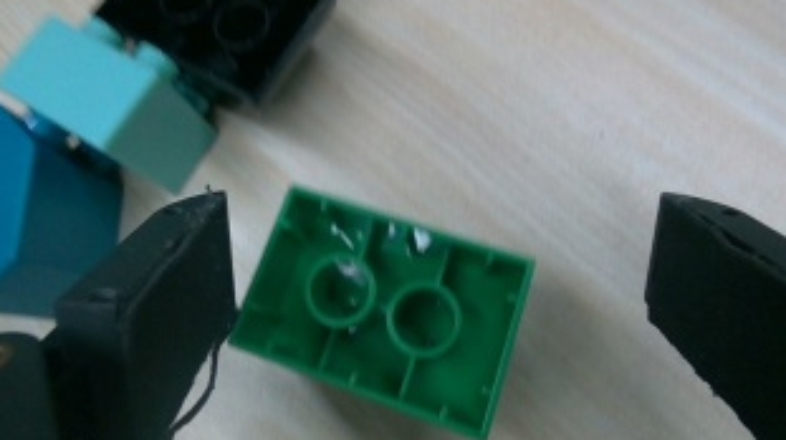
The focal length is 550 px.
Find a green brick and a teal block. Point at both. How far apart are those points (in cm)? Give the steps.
Green brick: at (385, 302), depth: about 10.3 cm
Teal block: at (102, 89), depth: about 10.9 cm
Difference across the image: about 7.0 cm
Depth difference = 10.9 - 10.3 = 0.6 cm
Straight-line distance = sqrt(difference across the image^2 + depth difference^2) = sqrt(7.0^2 + 0.6^2) = 7.0 cm
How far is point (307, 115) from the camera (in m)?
0.14
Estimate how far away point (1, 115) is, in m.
0.11
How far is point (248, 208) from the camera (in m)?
0.13
